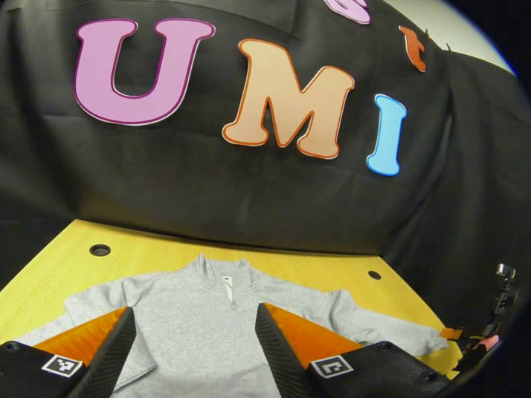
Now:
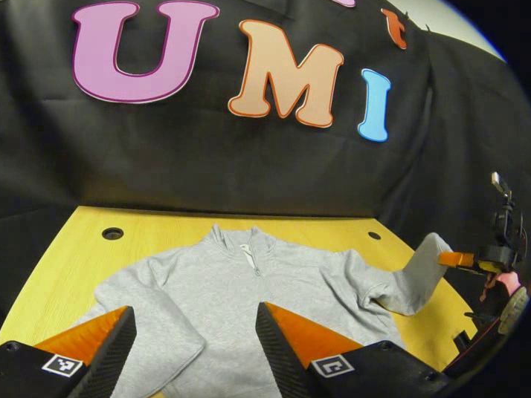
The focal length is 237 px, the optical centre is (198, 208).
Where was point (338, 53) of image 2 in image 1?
[349, 76]
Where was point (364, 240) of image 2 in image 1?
[362, 280]
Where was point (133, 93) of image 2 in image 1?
[128, 115]
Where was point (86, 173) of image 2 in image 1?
[83, 189]
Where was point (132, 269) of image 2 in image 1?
[106, 286]
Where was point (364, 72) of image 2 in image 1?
[377, 98]
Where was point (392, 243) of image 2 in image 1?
[392, 284]
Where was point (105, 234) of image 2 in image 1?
[92, 249]
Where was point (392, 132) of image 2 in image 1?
[404, 165]
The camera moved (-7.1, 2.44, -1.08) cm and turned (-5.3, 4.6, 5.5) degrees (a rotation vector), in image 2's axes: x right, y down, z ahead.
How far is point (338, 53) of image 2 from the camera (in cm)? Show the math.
Match in image 1: (349, 76)
Lens distortion: too large to triangulate
Depth by eye ≈ 41.8 cm
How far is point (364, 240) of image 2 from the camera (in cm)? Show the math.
Match in image 1: (362, 280)
Lens distortion: too large to triangulate
Depth by eye ≈ 61.2 cm
